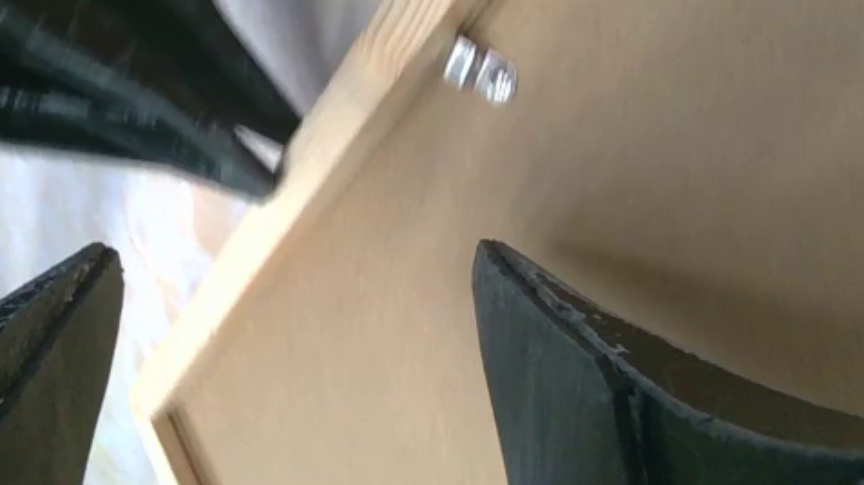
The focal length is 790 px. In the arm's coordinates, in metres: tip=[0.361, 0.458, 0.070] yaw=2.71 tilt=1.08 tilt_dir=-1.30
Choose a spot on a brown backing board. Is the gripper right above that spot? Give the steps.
Brown backing board: at (777, 154)
Where the gripper would land: (435, 228)
Offset right in the image ≈ 0.068 m
Offset up in the image ≈ 0.024 m
Image right, in the arm's axes = (cos(yaw), sin(yaw)) = (cos(2.71), sin(2.71)) = (-0.908, 0.418)
Image up, in the arm's axes = (-sin(yaw), cos(yaw)) = (-0.418, -0.908)
Move = offset right * image right + offset up * image up = 0.068 * (-0.908, 0.418) + 0.024 * (-0.418, -0.908) = (-0.072, 0.007) m
Target = tip + move = (0.361, 0.458) + (-0.072, 0.007) = (0.289, 0.465) m
Length of the move = sqrt((-0.072)^2 + 0.007^2) = 0.072 m
Lined up (within 0.02 m)? 0.072 >= 0.02, so no
